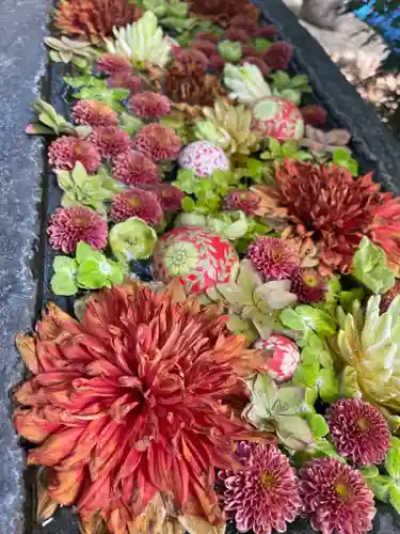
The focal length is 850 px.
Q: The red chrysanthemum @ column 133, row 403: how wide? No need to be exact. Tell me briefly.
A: Approximately 15 cm.
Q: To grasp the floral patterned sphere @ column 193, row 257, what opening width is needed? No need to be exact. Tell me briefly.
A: Looks like 6 cm.
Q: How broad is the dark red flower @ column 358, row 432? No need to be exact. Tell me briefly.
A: About 5 cm across.
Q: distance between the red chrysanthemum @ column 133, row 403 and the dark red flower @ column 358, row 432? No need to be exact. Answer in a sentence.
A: That's roughly 15 cm.
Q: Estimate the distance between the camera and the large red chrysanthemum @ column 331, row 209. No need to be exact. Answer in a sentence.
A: It's roughly 64 cm from the lens.
